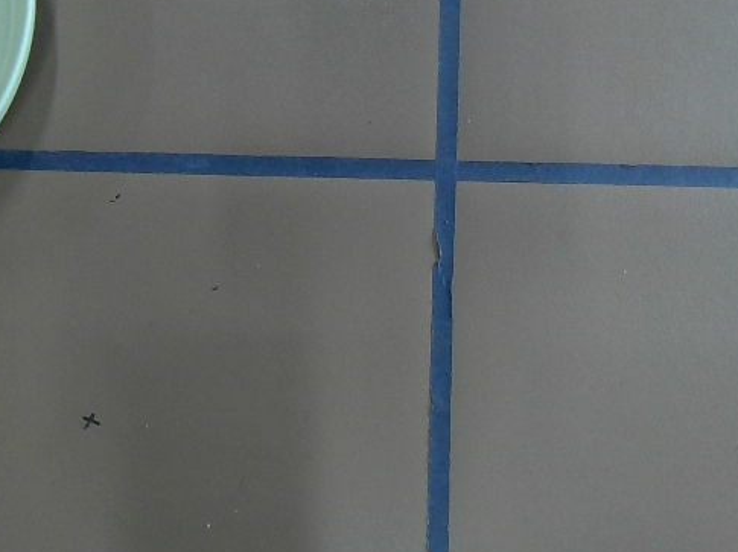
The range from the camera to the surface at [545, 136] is 34.6 centimetres.
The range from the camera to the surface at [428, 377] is 34.3 centimetres.
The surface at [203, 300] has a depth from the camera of 34.3 centimetres.
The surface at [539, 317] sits 34.3 centimetres from the camera.
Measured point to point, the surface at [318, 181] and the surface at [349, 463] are 13.7 centimetres apart.
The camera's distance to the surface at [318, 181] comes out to 34.5 centimetres.
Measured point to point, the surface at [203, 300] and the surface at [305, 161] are 8.4 centimetres apart.
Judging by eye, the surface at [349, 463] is 34.2 centimetres from the camera.
